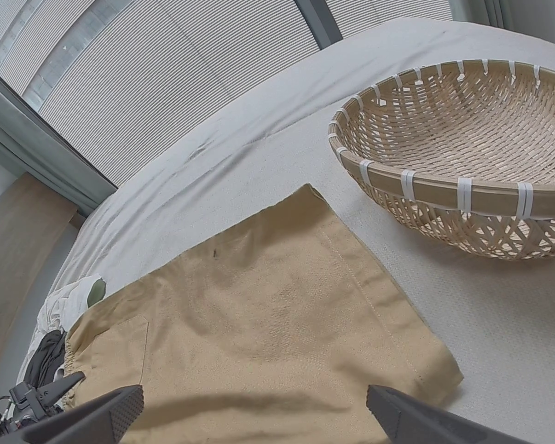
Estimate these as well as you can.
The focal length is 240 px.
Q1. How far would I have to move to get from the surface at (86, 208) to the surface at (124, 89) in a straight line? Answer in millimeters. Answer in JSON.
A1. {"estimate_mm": 701}

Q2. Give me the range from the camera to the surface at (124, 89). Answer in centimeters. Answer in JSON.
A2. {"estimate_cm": 99.3}

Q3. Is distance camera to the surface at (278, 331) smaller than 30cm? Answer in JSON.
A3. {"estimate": true}

